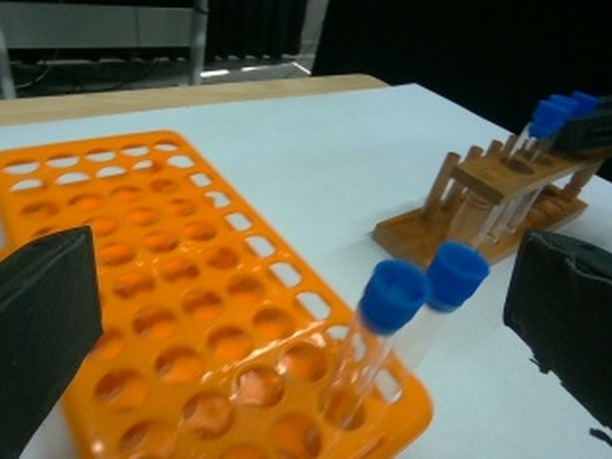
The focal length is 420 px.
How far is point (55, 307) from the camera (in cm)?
7.3
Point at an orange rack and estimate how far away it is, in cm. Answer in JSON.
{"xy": [201, 378], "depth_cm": 15.7}
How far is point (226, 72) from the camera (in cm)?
232.7
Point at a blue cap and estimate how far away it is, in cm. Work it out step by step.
Location: (396, 290)
Endpoints: (370, 278), (412, 315)
Size in the image = √((412 − 370)² + (315 − 278)²) = 56 px
Real size ≈ 1.5 cm
Depth = focal length × real size / size in the image = 420 × 1.5 / 56 = 11.2 cm
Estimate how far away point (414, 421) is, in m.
0.159
